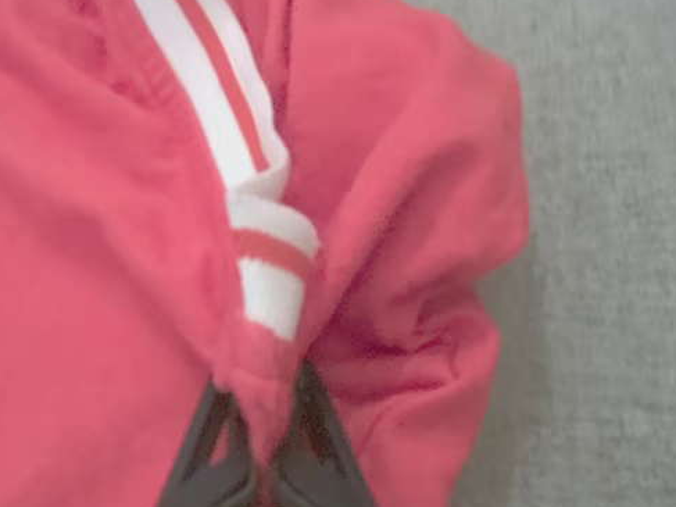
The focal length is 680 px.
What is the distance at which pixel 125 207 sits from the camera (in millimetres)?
119

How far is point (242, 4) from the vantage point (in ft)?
0.450

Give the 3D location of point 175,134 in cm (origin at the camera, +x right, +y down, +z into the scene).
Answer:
(-3.0, -2.2, 12.4)

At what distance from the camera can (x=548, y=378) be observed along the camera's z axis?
109mm

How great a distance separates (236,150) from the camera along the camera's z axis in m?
0.116

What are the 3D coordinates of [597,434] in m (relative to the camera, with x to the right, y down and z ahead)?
(0.038, 0.027, 0.102)

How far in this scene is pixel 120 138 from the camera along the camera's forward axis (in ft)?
0.414

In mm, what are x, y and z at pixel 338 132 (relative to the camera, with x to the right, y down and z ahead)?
(0, -21, 122)

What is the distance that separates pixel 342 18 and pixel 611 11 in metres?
0.063

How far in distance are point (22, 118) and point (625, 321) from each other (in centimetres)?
11.6

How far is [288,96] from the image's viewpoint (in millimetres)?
125

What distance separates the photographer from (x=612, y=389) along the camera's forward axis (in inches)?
4.16

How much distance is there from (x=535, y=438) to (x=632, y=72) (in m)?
0.080

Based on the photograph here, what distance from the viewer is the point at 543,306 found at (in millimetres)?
116

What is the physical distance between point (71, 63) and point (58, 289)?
1.84 inches

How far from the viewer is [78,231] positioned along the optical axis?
12.2 centimetres
